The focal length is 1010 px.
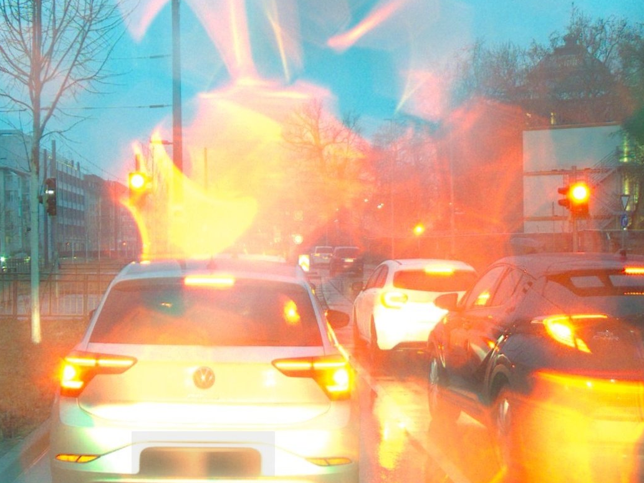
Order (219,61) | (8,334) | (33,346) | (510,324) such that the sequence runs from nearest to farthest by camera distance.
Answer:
(510,324) < (33,346) < (8,334) < (219,61)

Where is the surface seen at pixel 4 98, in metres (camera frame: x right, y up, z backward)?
(-4.49, 1.93, -14.04)

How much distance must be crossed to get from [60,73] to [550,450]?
10554mm

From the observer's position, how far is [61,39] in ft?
45.6

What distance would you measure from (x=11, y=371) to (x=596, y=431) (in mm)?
7435

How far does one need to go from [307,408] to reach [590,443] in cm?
202

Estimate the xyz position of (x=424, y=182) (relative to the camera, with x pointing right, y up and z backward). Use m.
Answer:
(1.39, 0.76, -13.82)

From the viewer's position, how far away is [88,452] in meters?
5.06

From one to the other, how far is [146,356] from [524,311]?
283cm

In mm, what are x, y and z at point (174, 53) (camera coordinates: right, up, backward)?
(-4629, 5613, -31415)

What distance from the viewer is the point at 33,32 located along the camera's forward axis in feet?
47.0

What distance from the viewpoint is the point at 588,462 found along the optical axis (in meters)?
6.18

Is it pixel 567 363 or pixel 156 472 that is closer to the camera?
pixel 156 472

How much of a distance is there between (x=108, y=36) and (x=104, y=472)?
423 inches

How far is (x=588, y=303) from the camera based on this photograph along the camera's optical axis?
20.5ft

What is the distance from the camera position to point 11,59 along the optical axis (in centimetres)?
1424

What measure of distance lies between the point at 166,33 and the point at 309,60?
115ft

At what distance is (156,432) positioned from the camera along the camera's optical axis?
5.05 meters

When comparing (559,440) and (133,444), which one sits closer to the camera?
(133,444)

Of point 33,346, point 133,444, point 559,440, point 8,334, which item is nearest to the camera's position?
point 133,444

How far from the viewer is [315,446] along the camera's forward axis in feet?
16.7

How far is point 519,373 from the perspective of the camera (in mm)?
6349

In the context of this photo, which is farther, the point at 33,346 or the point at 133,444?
the point at 33,346
